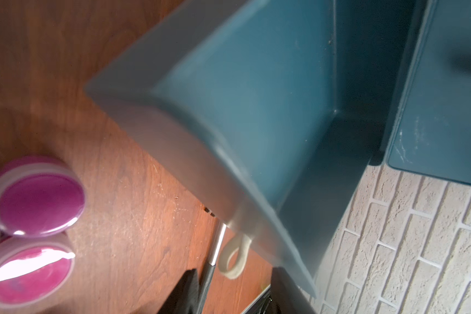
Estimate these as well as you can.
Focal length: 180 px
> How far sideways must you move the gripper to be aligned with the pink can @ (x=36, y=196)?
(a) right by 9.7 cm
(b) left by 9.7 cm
b
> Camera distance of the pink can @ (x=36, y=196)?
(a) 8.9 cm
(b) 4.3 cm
a
